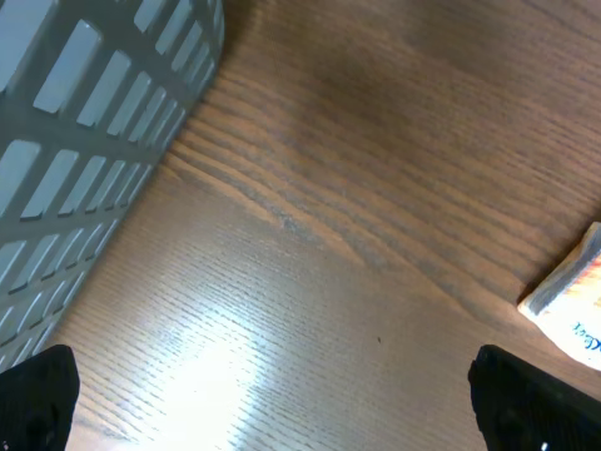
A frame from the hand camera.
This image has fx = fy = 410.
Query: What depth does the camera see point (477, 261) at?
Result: 10.8 inches
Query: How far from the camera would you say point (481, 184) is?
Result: 10.8 inches
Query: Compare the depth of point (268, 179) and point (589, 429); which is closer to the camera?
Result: Point (589, 429)
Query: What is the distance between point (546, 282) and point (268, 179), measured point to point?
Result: 7.5 inches
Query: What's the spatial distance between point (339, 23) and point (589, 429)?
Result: 10.5 inches
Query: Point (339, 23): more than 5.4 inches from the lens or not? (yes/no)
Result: Yes
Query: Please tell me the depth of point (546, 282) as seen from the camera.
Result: 10.6 inches
